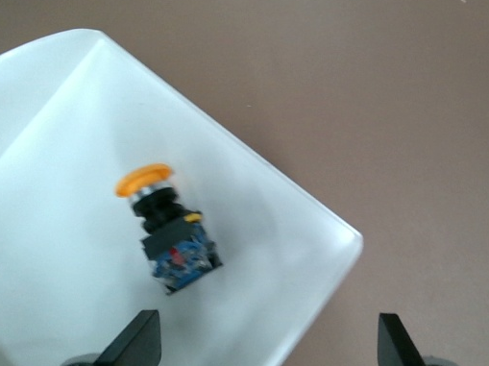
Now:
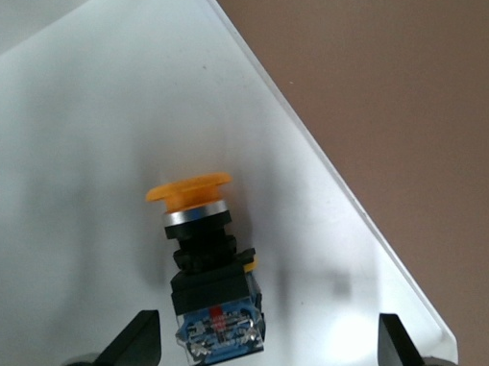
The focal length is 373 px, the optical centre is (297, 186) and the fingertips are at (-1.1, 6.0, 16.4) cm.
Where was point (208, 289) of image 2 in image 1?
[165, 238]
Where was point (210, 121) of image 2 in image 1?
[153, 136]
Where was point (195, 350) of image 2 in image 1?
[166, 281]
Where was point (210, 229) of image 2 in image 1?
[159, 200]
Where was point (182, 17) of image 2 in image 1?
[120, 78]
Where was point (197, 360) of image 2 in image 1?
[170, 288]
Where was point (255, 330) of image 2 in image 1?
[202, 258]
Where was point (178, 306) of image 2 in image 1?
[149, 255]
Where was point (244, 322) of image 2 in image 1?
[194, 254]
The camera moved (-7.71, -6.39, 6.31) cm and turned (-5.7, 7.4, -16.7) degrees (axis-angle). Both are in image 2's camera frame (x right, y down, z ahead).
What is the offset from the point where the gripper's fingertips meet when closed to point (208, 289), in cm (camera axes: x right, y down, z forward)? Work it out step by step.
In image 1: (165, 238)
Lens distortion: small
Without the rotation = (165, 238) rotated by (5.7, -7.4, 16.7) degrees = (104, 154)
Shift in y = 154 - 289 = -135 px
Pixels from centre = 154 - 186 = -32 px
Depth = (focal length * move down - pixels from centre * move ahead) / shift = (373 * (-6.39) - (-32) * 6.31) / (-135) = (-2383.47 - (-201.92)) / (-135) = -2181.55 / (-135) = 16.2 cm
Right of the camera = (x - centre x) * depth / focal length = (208 - 297) * 16.2 / 373 = -3.9 cm
Down from the camera = (y - centre y) * depth / focal length = (289 - 186) * 16.2 / 373 = 4.5 cm
From the fingertips = (right, down, depth) - fingertips = (-3.9, 4.5, 16.2) - (-1.1, 6.0, 16.4) = (-2.8, -1.5, -0.2) cm
Is that point where the fingertips would close? maybe
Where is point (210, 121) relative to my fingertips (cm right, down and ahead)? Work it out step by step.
In image 1: (153, 136)
Lens distortion: small
Without the rotation = (153, 136) rotated by (5.7, -7.4, 16.7) degrees = (119, 44)
Shift in x = 119 - 210 = -91 px
Pixels from centre = 119 - 297 = -178 px
Depth = (focal length * move right - pixels from centre * move ahead) / shift = (373 * (-7.71) - (-178) * 6.31) / (-91) = (-2875.83 - (-1123.18)) / (-91) = -1752.65 / (-91) = 19.3 cm
Right of the camera = (x - centre x) * depth / focal length = (210 - 297) * 19.3 / 373 = -4.5 cm
Down from the camera = (y - centre y) * depth / focal length = (121 - 186) * 19.3 / 373 = -3.4 cm
From the fingertips = (right, down, depth) - fingertips = (-4.5, -3.4, 19.3) - (-1.1, 6.0, 16.4) = (-3.4, -9.4, 2.9) cm
Is that point where the fingertips would close? no
